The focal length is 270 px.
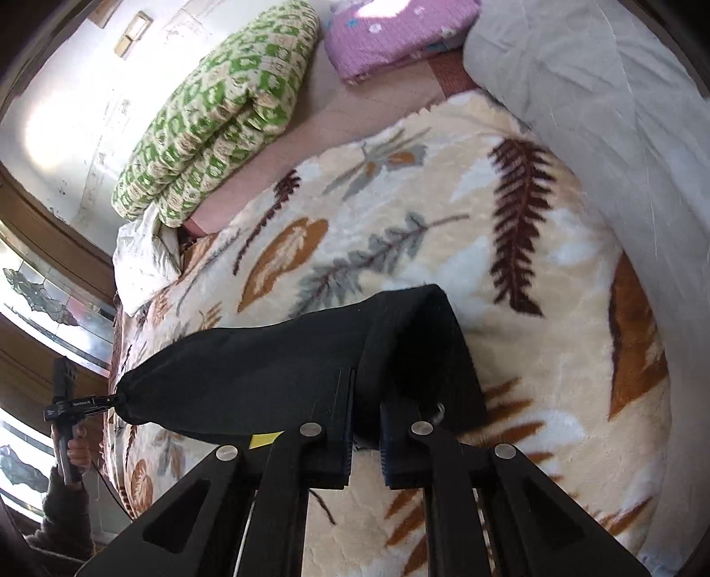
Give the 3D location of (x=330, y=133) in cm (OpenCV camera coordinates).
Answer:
(-5.6, -30.1, 40.8)

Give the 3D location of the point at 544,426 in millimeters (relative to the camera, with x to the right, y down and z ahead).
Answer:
(105, 69, 121)

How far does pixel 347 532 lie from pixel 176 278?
2.274 feet

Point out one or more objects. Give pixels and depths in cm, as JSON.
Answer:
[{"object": "green quilt", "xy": [222, 111], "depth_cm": 28.3}]

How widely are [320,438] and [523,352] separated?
0.448ft

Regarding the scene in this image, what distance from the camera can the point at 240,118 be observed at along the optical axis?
0.33 m

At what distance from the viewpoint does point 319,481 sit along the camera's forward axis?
0.210 ft

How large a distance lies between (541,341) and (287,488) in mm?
161

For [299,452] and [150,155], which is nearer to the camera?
[299,452]

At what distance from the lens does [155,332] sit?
550mm

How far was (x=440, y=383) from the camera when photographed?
0.15 metres

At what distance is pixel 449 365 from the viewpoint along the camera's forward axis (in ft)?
0.51

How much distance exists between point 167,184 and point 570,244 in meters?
0.64

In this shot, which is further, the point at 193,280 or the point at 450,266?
the point at 193,280

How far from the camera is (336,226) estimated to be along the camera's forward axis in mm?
315

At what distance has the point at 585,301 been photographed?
13.7 cm

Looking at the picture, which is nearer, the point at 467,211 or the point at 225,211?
the point at 467,211

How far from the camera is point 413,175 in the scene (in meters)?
0.28
